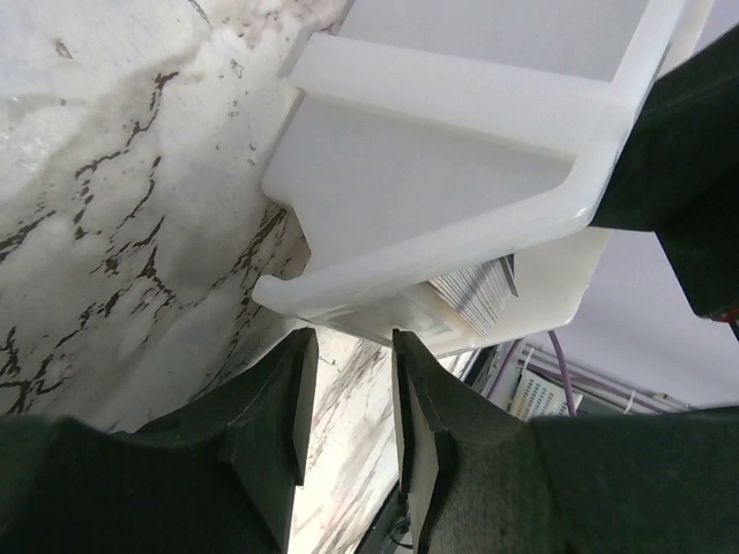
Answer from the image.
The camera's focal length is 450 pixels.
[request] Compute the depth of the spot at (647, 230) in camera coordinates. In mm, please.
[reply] 163
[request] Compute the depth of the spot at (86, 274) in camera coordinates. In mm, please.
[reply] 88
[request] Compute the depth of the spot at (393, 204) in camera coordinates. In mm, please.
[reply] 100
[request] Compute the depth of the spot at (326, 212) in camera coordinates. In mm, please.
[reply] 108
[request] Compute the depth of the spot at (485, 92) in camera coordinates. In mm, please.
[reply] 90
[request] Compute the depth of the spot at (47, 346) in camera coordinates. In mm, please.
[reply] 87
